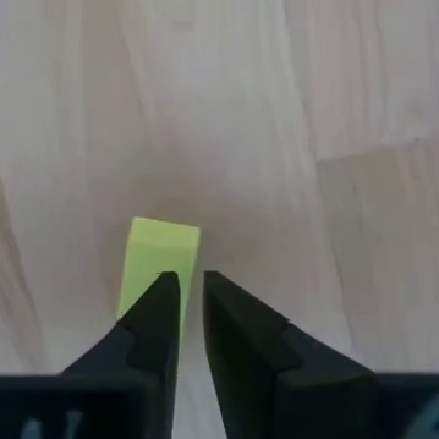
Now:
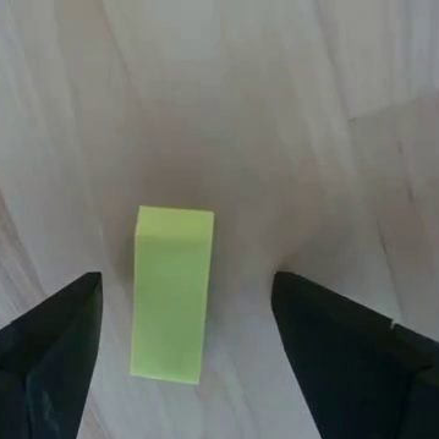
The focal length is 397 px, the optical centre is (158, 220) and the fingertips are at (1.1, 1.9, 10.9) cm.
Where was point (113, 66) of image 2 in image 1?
[128, 96]
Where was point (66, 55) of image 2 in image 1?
[87, 80]
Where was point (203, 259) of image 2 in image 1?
[187, 266]
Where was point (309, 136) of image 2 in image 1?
[284, 172]
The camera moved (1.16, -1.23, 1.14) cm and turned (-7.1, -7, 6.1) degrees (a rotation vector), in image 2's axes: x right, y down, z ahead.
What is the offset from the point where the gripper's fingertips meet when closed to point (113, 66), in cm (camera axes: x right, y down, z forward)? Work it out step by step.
Same point in image 1: (128, 96)
Lens distortion: small
With the camera's turn undone = (128, 96) rotated by (7.1, 7, -6.1) degrees = (160, 42)
Disparity in x = 160 − 113 = 47 px
Pixels from centre = 160 − 158 = 2 px
Depth = (focal length × move right − pixels from centre × move ahead) / disparity = (397 × 1.16 − 2 × 1.14) / 47 = (460.52 − 2.28) / 47 = 458.24 / 47 = 9.7 cm
Right of the camera = (x − centre x) × depth / focal length = (113 − 158) × 9.7 / 397 = -1.1 cm
Down from the camera = (y − centre y) × depth / focal length = (66 − 220) × 9.7 / 397 = -3.8 cm
Offset = (right, down, depth) − fingertips = (-1.1, -3.8, 9.7) − (1.1, 1.9, 10.9) = (-2.2, -5.7, -1.2) cm
Between the fingers? no
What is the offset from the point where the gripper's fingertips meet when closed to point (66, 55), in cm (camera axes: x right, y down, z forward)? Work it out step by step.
Same point in image 1: (87, 80)
Lens distortion: small
With the camera's turn undone = (87, 80) rotated by (7.1, 7, -6.1) degrees = (116, 31)
Disparity in x = 116 − 66 = 50 px
Pixels from centre = 116 − 158 = -42 px
Depth = (focal length × move right − pixels from centre × move ahead) / disparity = (397 × 1.16 − (-42) × 1.14) / 50 = (460.52 − (-47.88)) / 50 = 508.4 / 50 = 10.2 cm
Right of the camera = (x − centre x) × depth / focal length = (66 − 158) × 10.2 / 397 = -2.4 cm
Down from the camera = (y − centre y) × depth / focal length = (55 − 220) × 10.2 / 397 = -4.2 cm
Offset = (right, down, depth) − fingertips = (-2.4, -4.2, 10.2) − (1.1, 1.9, 10.9) = (-3.5, -6.1, -0.7) cm
Between the fingers? no
